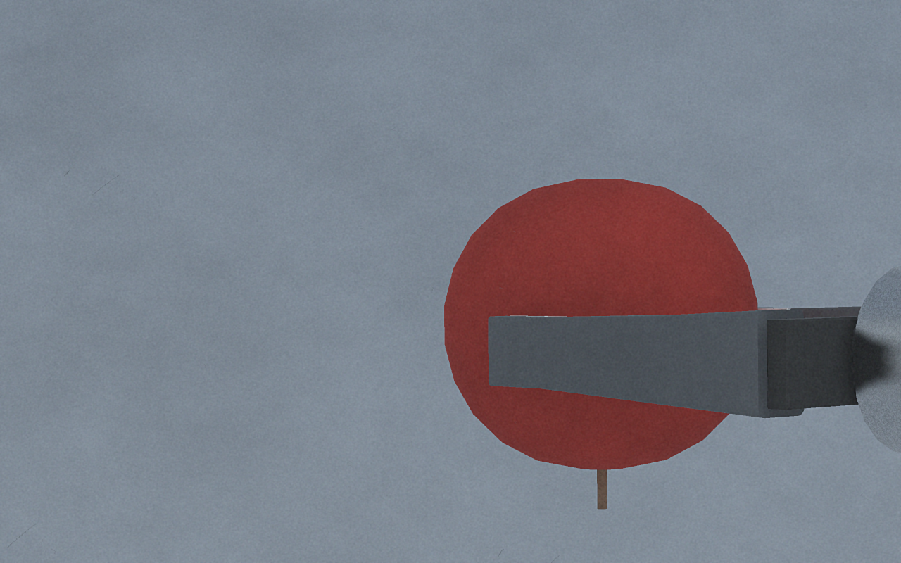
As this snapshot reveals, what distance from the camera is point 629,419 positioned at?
2.310 feet

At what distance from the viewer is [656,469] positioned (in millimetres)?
1040

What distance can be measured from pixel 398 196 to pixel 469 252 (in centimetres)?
42.0

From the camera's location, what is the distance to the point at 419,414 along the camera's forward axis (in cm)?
105.9

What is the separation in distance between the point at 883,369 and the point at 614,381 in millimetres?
67

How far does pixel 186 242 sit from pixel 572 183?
0.42 m

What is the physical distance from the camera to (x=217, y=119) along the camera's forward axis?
117.5 centimetres

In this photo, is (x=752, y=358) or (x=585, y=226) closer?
(x=752, y=358)

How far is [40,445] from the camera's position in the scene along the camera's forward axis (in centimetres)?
104.6

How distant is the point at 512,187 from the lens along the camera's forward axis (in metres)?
1.15

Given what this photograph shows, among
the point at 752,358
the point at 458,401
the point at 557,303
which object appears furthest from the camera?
the point at 458,401

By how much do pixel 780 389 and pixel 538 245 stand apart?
11.2cm

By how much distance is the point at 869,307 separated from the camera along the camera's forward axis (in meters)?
0.62

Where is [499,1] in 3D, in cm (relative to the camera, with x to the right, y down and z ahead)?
(2.0, -11.7, 123.1)

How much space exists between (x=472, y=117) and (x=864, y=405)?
572 millimetres

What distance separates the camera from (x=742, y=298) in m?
0.72

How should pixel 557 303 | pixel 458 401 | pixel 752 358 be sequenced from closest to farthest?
1. pixel 752 358
2. pixel 557 303
3. pixel 458 401

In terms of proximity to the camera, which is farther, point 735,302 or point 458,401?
point 458,401

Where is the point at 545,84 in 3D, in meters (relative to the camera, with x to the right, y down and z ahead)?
(0.039, -0.080, 1.192)

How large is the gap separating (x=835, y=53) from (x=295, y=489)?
0.32 metres

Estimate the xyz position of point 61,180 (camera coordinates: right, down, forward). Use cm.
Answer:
(-15.2, -3.9, 114.8)

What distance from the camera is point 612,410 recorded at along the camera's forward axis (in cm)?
70.2
